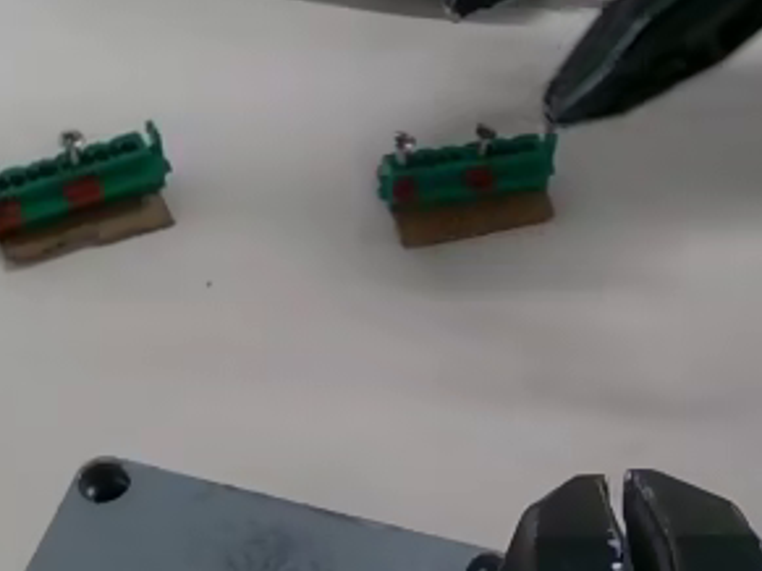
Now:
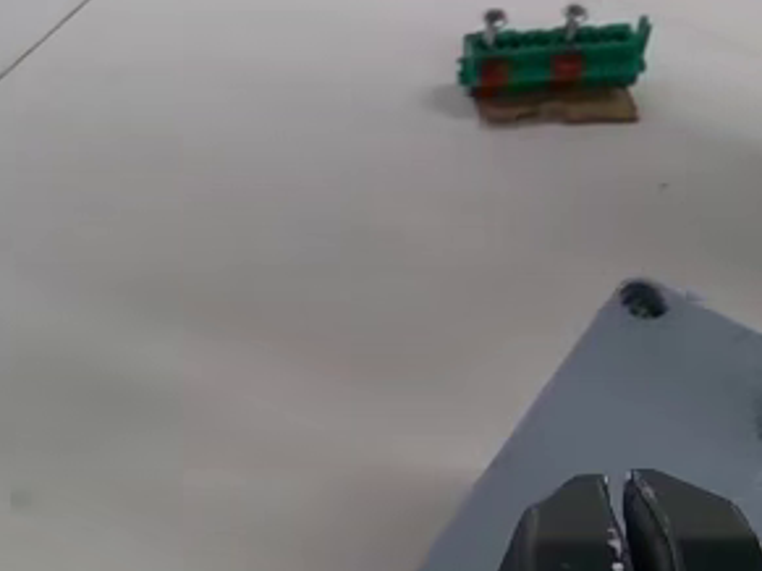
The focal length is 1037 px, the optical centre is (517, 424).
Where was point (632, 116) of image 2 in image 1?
[168, 220]
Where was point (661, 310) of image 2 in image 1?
[122, 487]
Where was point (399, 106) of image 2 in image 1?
out of view
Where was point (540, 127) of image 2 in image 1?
[73, 255]
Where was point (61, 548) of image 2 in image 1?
out of view
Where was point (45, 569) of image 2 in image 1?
out of view
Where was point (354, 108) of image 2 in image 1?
out of view
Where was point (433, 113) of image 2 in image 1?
out of view
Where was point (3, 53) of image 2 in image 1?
out of view
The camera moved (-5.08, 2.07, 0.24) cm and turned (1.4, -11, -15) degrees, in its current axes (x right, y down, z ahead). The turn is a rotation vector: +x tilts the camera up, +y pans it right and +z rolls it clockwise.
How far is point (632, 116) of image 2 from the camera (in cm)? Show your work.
In image 1: (168, 220)
Lens distortion: small
With the camera's turn undone = (168, 220) rotated by (-1.4, 11, 15) degrees = (435, 199)
Shift in x = 435 - 632 = -197 px
Pixels from centre = 435 - 517 = -82 px
Depth = (focal length * move right - pixels from centre * move ahead) / shift = (1037 * (-5.08) - (-82) * 0.24) / (-197) = (-5267.96 - (-19.68)) / (-197) = -5248.28 / (-197) = 26.6 cm
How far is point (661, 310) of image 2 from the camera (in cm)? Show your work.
In image 1: (122, 487)
Lens distortion: small
With the camera's turn undone = (122, 487) rotated by (-1.4, 11, 15) degrees = (329, 434)
Shift in x = 329 - 661 = -332 px
Pixels from centre = 329 - 517 = -188 px
Depth = (focal length * move right - pixels from centre * move ahead) / shift = (1037 * (-5.08) - (-188) * 0.24) / (-332) = (-5267.96 - (-45.12)) / (-332) = -5222.84 / (-332) = 15.7 cm
